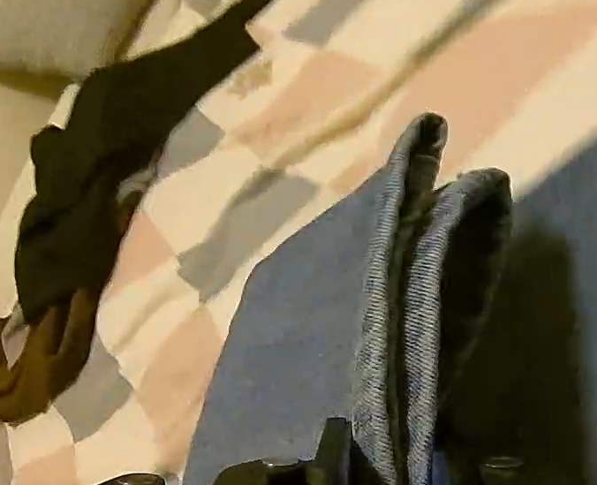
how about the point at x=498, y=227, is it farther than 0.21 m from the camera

no

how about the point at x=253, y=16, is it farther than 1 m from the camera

no

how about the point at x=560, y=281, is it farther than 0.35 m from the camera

no

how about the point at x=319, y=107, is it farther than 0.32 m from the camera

yes

